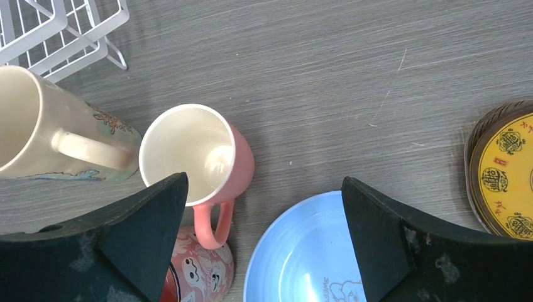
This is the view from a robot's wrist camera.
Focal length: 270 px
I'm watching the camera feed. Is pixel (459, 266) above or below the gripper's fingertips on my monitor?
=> Below.
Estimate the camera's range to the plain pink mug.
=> About 27.2 cm.
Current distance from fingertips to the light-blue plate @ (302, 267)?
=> About 15.7 cm.
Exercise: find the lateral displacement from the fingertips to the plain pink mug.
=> 7.2 cm left.
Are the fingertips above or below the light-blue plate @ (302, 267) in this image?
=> Above.
